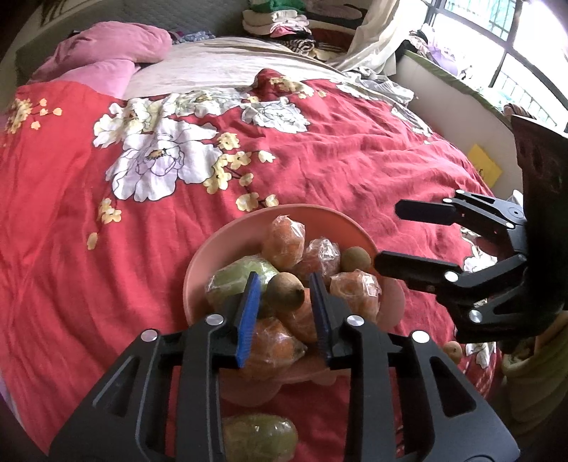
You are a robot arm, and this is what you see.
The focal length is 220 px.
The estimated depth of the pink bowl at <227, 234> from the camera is 16.7 cm.
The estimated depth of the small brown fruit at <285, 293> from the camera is 12.0 cm.
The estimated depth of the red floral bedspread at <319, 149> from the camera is 25.5 cm.
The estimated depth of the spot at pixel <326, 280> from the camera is 15.9 cm.
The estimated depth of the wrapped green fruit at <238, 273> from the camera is 13.7 cm.
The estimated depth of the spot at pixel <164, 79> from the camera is 43.9 cm.
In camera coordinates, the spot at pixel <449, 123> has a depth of 111.8 cm.
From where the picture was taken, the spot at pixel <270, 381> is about 11.4 cm away.
